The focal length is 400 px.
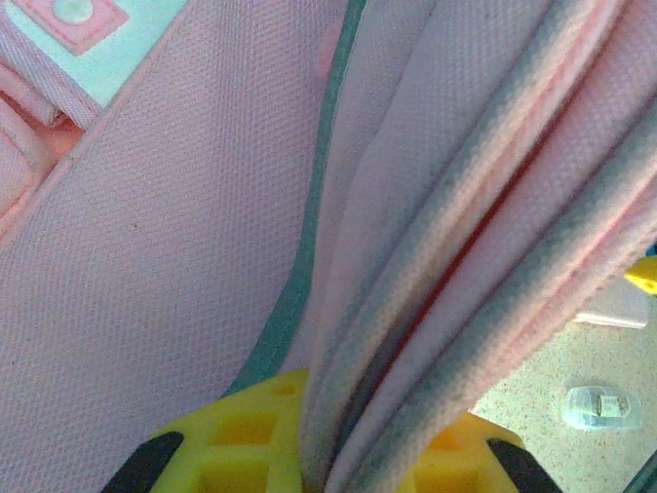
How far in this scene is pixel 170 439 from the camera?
6.2 centimetres

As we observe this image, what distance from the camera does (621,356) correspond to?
0.50m

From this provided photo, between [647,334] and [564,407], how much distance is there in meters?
0.23

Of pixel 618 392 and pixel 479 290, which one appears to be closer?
pixel 479 290

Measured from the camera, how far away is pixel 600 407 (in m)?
0.43

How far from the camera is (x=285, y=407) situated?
7.1 cm

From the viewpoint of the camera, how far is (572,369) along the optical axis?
44.1 cm

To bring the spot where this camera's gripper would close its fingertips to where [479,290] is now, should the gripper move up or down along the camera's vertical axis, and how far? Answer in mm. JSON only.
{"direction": "up", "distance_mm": 29}

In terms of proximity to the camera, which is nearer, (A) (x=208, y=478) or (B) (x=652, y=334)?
(A) (x=208, y=478)

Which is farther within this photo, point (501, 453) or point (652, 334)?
point (652, 334)

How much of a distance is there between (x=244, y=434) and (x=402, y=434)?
0.03 metres

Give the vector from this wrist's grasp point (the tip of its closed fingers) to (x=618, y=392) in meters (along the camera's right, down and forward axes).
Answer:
(0.347, 0.142, 0.381)

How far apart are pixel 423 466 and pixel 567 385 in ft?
1.53

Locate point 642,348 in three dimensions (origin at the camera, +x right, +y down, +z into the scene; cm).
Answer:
(42.0, 13.7, 52.9)

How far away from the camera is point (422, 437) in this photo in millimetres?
49

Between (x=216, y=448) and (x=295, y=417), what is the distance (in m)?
0.01

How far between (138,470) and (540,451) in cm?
45.3

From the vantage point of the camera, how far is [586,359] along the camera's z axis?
0.46m

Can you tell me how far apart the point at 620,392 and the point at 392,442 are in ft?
1.88

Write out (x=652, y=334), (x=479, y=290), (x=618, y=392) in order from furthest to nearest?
(x=652, y=334), (x=618, y=392), (x=479, y=290)

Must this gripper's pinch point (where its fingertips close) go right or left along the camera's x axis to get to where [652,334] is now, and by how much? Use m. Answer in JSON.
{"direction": "right", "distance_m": 0.448}

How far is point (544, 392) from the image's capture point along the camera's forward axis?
0.41 meters

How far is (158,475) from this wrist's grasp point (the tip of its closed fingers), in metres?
0.05

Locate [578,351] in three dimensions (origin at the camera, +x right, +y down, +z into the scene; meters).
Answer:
(0.286, 0.121, 0.453)

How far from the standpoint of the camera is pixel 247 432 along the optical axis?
0.07 m

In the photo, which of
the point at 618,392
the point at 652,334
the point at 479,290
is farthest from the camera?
the point at 652,334

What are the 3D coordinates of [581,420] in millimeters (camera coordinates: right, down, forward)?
(270, 186, 422)
